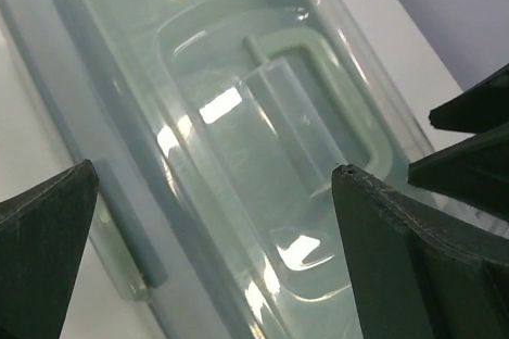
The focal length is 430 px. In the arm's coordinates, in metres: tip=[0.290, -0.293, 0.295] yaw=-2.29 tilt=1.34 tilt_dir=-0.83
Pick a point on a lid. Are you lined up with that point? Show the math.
Lid: at (199, 61)
Where the gripper would land if lowered straight down: (98, 259)
Error right in the picture: about 0.016 m
Error up in the picture: about 0.091 m
Picture right, in the arm's axes = (cos(yaw), sin(yaw)) = (cos(-2.29), sin(-2.29)) = (-0.659, -0.752)
Picture up, in the arm's axes = (-sin(yaw), cos(yaw)) = (0.752, -0.659)
Move = error right * picture right + error up * picture up = 0.016 * (-0.659, -0.752) + 0.091 * (0.752, -0.659) = (0.058, -0.072) m
Target = tip + move = (0.290, -0.293) + (0.058, -0.072) = (0.348, -0.365) m
Distance to move = sqrt(0.058^2 + (-0.072)^2) = 0.092 m
Lined up (within 0.02 m)? 0.092 >= 0.02, so no
